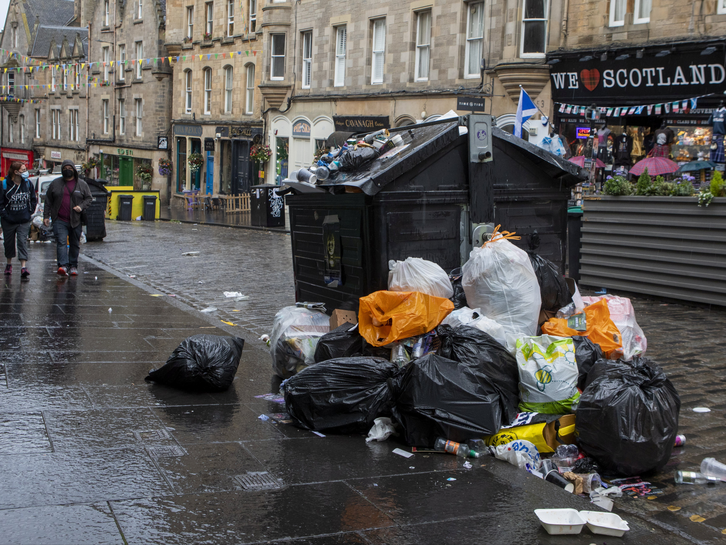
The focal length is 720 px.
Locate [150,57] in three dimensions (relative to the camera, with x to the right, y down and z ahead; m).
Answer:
(-11.58, -11.71, 39.44)

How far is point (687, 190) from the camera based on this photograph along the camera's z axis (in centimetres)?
925

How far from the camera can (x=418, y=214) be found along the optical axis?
550 cm

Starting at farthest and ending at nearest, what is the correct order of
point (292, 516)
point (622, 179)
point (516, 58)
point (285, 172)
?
point (285, 172) > point (516, 58) > point (622, 179) > point (292, 516)

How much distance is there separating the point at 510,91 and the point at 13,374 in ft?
52.1

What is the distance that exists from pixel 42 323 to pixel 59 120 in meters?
49.9

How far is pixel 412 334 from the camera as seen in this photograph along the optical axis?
4645 mm

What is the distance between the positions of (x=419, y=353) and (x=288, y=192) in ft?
9.50

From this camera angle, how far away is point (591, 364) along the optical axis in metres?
4.53

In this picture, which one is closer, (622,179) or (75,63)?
(622,179)

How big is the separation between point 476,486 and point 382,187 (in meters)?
2.45

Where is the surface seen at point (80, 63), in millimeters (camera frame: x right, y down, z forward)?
(-15618, -11564, 40000)

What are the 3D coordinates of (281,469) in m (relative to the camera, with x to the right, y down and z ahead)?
(-0.42, 1.01, 3.69)

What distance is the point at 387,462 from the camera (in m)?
3.85

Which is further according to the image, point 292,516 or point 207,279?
point 207,279

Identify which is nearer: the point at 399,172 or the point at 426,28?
the point at 399,172

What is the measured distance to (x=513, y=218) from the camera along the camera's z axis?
234 inches

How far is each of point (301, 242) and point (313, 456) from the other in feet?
9.83

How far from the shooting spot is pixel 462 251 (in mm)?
5723

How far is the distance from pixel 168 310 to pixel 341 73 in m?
19.6

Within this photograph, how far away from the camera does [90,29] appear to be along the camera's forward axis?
46.6 metres

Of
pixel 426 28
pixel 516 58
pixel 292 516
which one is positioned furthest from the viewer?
pixel 426 28

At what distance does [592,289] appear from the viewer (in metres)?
10.3
